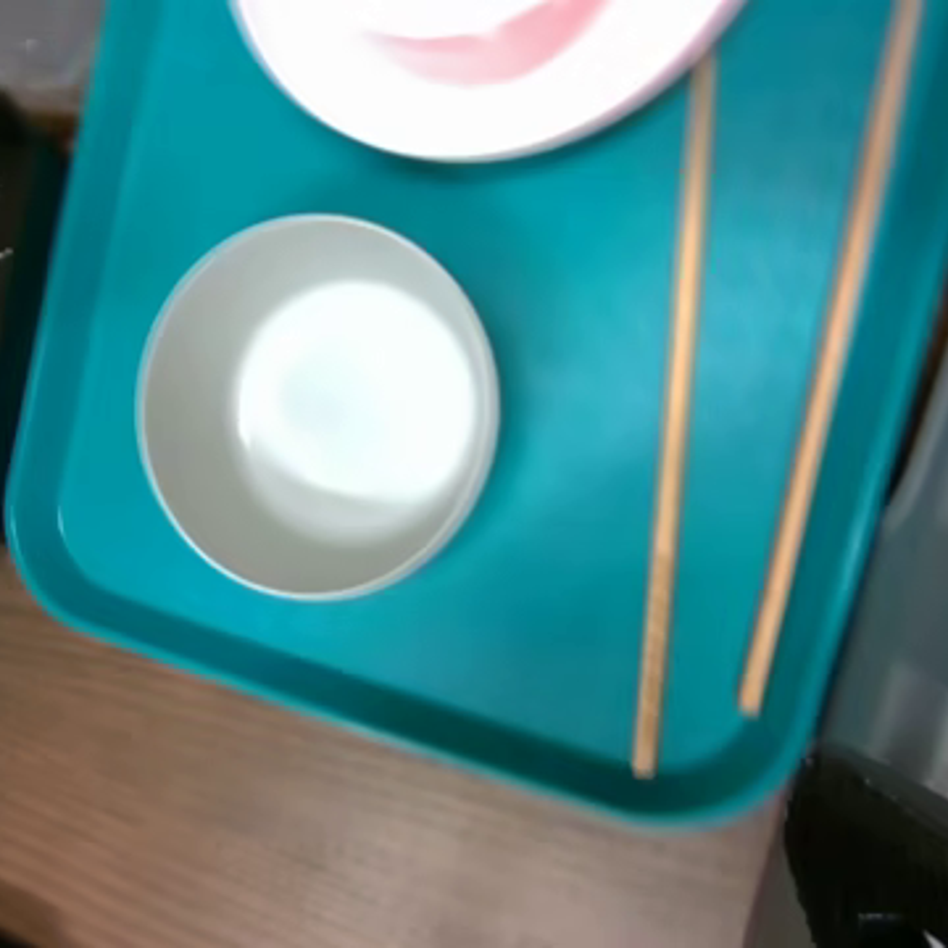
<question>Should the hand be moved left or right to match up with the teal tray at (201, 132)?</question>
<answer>For the teal tray at (201, 132), it's left.</answer>
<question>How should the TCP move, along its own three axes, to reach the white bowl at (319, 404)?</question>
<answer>The gripper should go 22 millimeters left, 37 millimeters down and 224 millimeters forward.</answer>
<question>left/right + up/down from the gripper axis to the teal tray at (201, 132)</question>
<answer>To line the gripper up with the teal tray at (201, 132) in its own frame, it should move 70 millimeters left and 53 millimeters up.</answer>
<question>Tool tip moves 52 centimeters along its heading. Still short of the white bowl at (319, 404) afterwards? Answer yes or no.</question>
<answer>no</answer>
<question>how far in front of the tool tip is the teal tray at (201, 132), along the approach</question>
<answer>Close to 285 millimeters.</answer>
